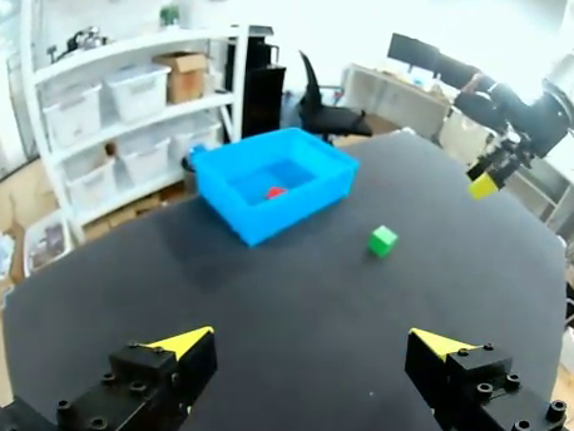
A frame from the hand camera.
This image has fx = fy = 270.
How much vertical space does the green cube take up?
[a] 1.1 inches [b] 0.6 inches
a
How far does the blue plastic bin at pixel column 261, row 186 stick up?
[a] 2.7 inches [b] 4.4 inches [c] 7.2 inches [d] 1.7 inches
a
